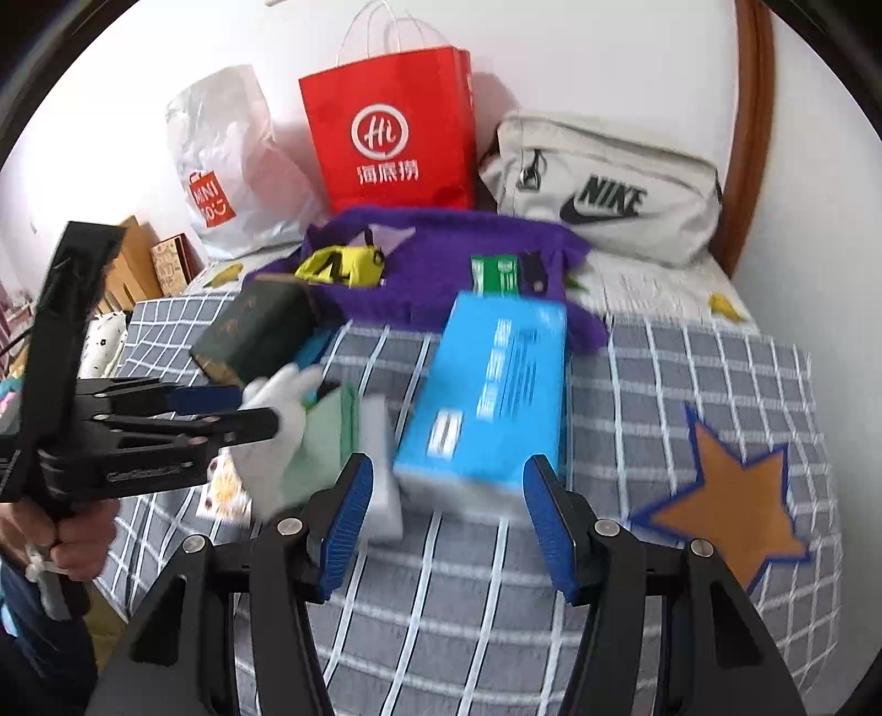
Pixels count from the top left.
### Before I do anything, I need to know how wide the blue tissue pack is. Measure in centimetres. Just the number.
8.6

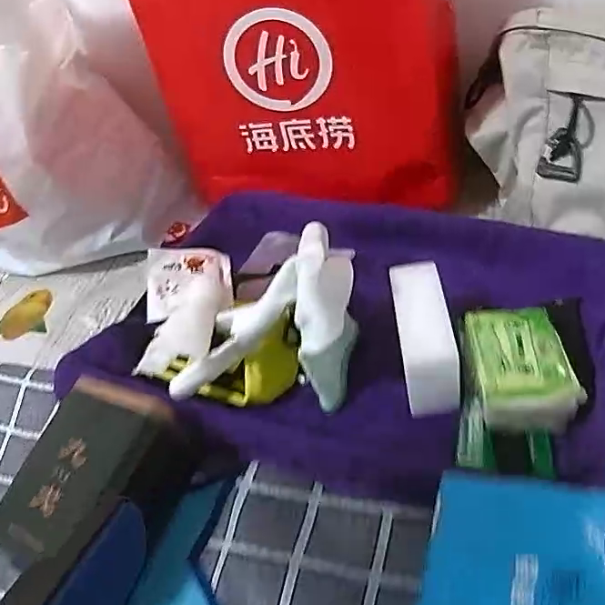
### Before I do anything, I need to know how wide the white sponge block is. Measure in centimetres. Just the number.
3.1

